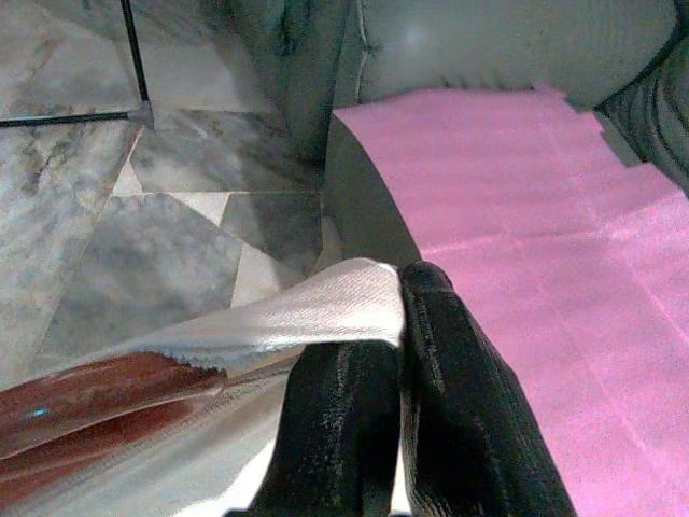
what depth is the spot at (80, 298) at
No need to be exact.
80 cm
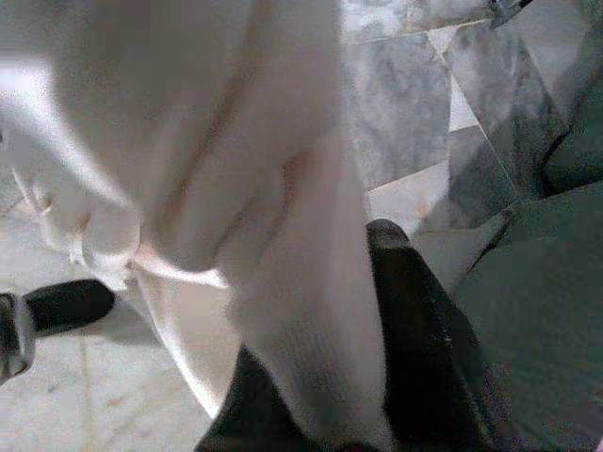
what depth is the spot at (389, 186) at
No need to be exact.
78 cm
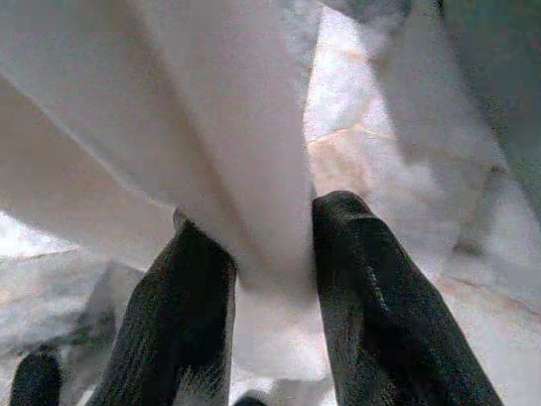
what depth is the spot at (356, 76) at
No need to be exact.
74 cm
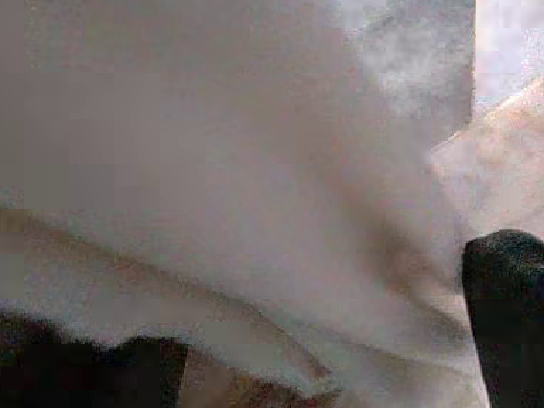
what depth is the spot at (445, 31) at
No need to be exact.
70 cm
